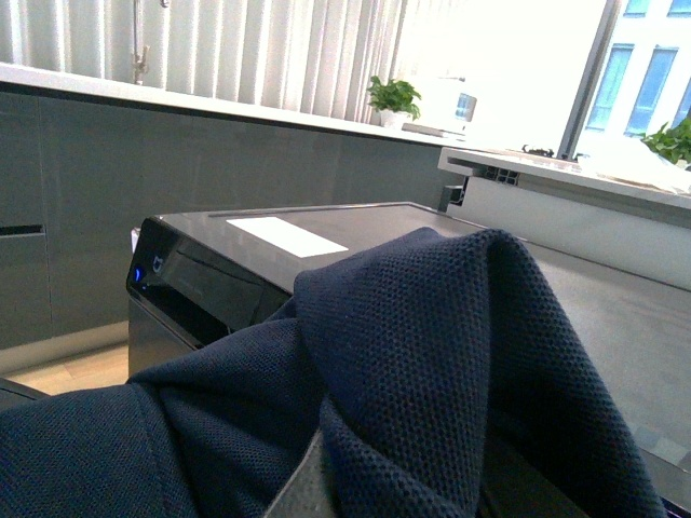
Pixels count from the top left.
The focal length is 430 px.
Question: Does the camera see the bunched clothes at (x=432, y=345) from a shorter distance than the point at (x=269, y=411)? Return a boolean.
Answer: True

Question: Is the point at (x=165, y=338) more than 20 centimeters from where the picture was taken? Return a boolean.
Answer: True

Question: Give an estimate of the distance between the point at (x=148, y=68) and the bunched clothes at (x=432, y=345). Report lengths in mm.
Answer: 1855 millimeters

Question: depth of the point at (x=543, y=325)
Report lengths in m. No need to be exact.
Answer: 0.07 meters

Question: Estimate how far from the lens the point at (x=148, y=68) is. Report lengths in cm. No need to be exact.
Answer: 159 centimeters

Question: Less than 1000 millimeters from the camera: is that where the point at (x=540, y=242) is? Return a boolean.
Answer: True

